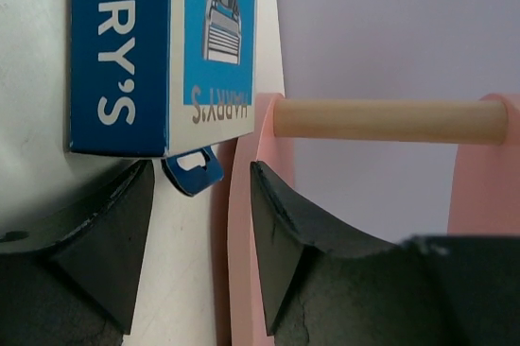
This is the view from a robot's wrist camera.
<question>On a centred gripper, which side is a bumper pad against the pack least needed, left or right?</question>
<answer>right</answer>
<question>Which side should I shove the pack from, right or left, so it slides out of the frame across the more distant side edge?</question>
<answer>left</answer>
